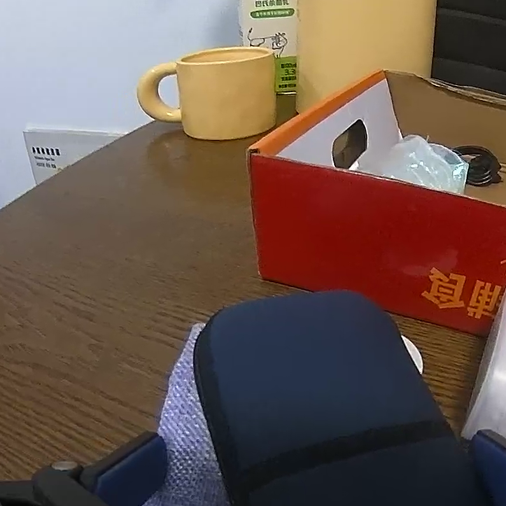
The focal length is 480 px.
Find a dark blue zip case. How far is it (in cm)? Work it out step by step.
Location: (321, 403)
Edge pixels: (219, 466), (437, 404)
Span in pixels = √((437 - 219)² + (466 - 404)²) = 227 px
Actual span ≈ 6.5 cm
Depth = focal length × actual span / span in pixels = 480 × 6.5 / 227 = 13.7 cm
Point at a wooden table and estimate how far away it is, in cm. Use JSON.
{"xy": [35, 289], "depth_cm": 24.4}
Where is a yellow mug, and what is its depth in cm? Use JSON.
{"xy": [219, 91], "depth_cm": 38.3}
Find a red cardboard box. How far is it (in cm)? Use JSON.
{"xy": [385, 231], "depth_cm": 19.7}
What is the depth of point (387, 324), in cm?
16.2
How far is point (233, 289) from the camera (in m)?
0.244
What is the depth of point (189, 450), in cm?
13.6
